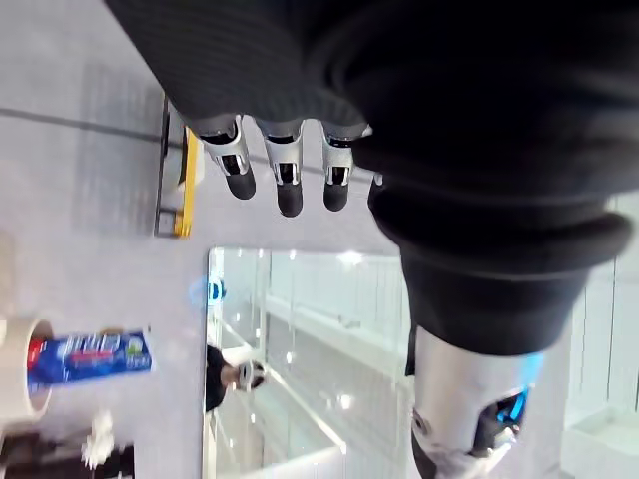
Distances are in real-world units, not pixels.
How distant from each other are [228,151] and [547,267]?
0.126 metres

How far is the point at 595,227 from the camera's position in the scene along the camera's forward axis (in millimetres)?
64

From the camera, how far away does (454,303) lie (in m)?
0.086

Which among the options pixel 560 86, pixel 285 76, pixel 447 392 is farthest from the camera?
pixel 447 392

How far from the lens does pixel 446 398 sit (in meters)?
0.131

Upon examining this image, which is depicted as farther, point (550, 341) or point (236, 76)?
point (550, 341)

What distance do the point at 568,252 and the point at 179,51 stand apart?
0.095 m

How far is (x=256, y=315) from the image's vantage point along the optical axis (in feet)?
2.242

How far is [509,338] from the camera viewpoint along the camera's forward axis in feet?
0.306

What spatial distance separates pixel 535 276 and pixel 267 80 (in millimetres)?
78

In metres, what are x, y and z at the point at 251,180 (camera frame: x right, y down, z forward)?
(-0.044, -0.041, 0.173)

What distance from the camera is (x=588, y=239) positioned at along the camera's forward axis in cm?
6.3

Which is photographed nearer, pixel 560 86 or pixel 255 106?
pixel 560 86

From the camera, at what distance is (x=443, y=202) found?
65mm

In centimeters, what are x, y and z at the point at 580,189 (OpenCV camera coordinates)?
(4.6, -1.1, 5.4)

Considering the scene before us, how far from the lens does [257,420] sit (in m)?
0.679

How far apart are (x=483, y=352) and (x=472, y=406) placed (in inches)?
1.53
